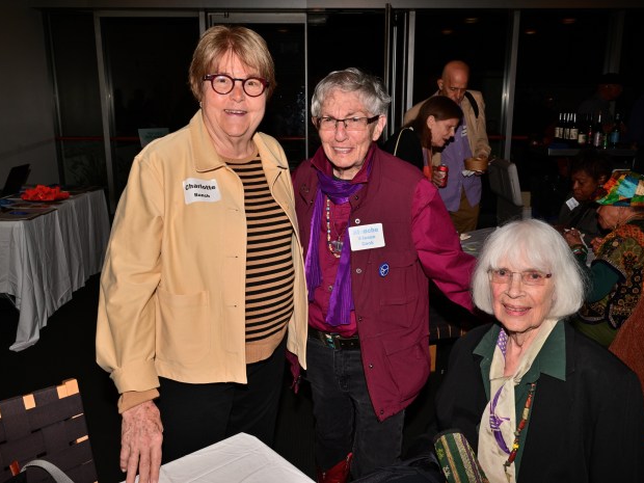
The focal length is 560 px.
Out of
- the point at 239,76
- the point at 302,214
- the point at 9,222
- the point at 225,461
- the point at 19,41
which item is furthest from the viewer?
the point at 19,41

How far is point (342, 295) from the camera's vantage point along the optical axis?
5.91ft

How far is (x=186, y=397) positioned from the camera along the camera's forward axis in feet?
5.27

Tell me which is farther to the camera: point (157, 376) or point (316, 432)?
point (316, 432)

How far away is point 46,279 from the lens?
4.38 m

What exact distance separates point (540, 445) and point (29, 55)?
27.3 feet

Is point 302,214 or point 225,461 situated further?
point 302,214

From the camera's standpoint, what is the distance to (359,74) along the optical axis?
1.80 meters

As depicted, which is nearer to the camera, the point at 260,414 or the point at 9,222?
the point at 260,414

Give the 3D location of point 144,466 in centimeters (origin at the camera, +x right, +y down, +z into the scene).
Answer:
(-41, 52, 131)

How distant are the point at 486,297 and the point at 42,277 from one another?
3678 mm

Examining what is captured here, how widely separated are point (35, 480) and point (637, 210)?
2.40m

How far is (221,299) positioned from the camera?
1.57 m

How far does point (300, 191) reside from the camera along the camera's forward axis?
77.5 inches

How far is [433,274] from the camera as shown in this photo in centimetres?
185

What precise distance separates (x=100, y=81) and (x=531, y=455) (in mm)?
8039

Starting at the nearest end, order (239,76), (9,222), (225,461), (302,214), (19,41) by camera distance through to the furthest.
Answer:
(225,461)
(239,76)
(302,214)
(9,222)
(19,41)

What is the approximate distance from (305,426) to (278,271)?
5.65 ft

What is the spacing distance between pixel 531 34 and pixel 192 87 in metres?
8.15

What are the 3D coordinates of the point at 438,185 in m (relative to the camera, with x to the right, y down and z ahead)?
(0.73, -0.35, 3.52)

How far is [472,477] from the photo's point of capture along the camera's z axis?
1.26 m

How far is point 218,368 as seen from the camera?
159 cm

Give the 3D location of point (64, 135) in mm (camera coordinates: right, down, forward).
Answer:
(-3851, -1588, 8460)
